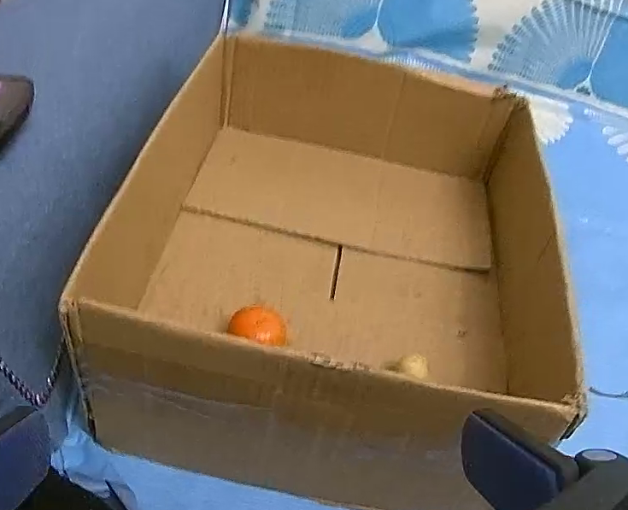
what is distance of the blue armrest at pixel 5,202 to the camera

I'd say 0.339 m.

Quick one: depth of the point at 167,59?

Around 0.544 m.

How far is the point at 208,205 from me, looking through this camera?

Its depth is about 0.520 m.

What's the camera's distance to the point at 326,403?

0.317 m or so.

